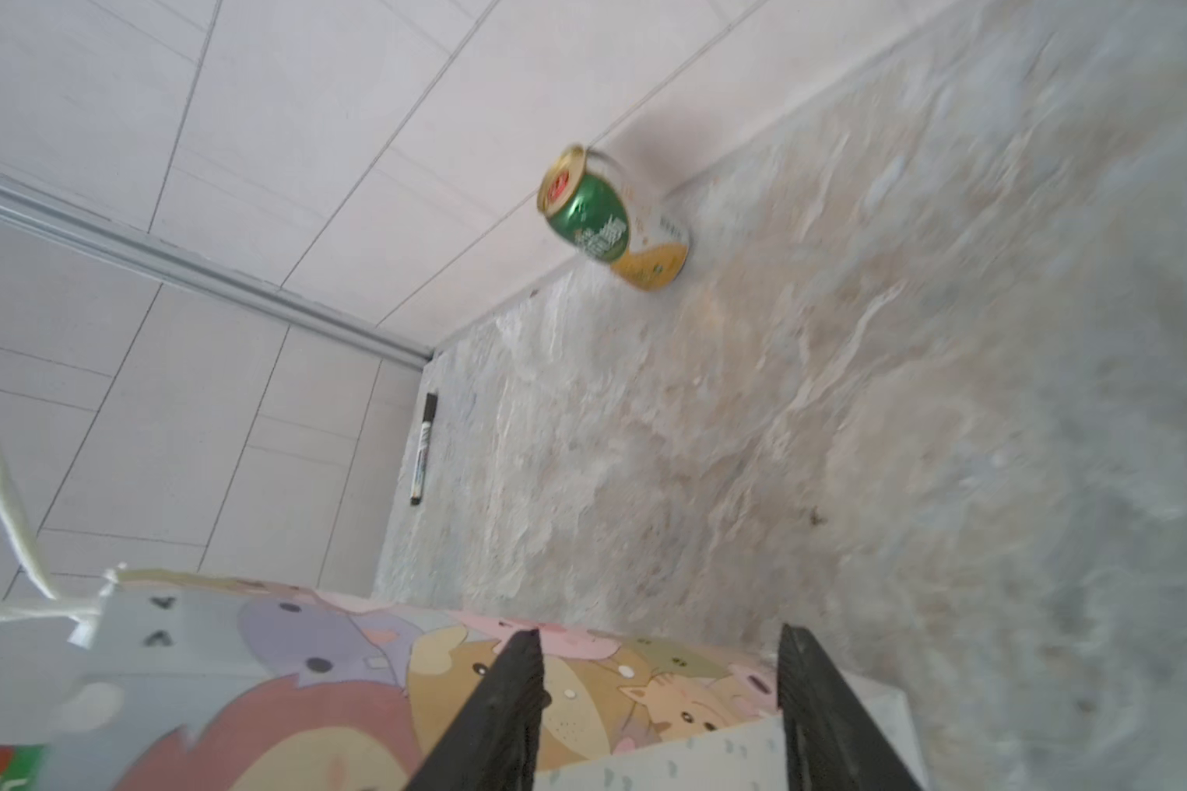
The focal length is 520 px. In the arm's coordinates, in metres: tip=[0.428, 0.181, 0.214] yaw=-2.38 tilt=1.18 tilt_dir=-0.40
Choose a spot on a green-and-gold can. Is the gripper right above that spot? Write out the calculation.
Green-and-gold can: pixel (613, 222)
Going straight down, the gripper lands at: (980, 680)
Gap right in the image ≈ -0.136 m
Gap up in the image ≈ 0.269 m
Image right, in the arm's axes = (cos(yaw), sin(yaw)) = (cos(-2.38), sin(-2.38)) = (-0.724, -0.690)
Image up, in the arm's axes = (-sin(yaw), cos(yaw)) = (0.690, -0.724)
Move = gap right · image right + gap up · image up = -0.136 · (-0.724, -0.690) + 0.269 · (0.690, -0.724) = (0.284, -0.101) m
New position = tip + move = (0.428, 0.181) + (0.284, -0.101) = (0.712, 0.080) m
Length of the move = √(0.284² + (-0.101)²) = 0.301 m
Lined up (within 0.02 m)? 0.301 ≥ 0.02, so no
